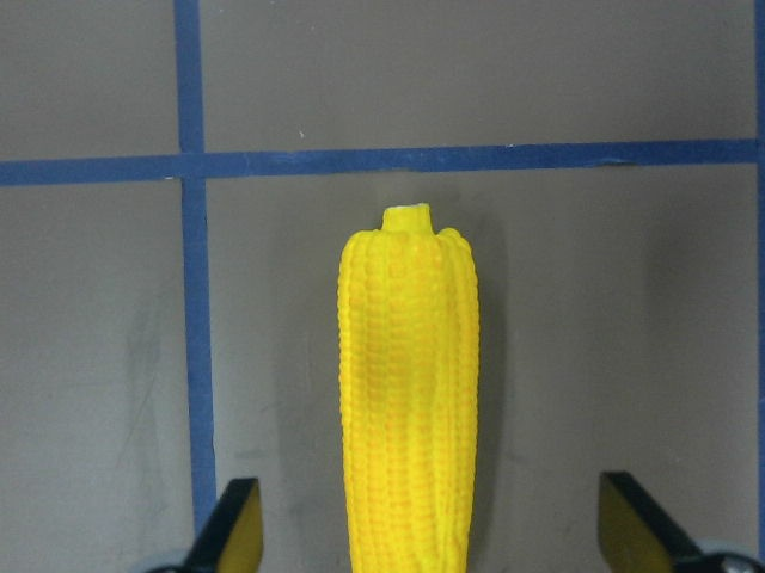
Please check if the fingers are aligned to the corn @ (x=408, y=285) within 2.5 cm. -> Nope
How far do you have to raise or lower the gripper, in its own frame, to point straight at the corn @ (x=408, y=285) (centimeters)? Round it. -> 6 up
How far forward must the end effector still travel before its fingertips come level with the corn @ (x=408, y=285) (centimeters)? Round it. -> 3
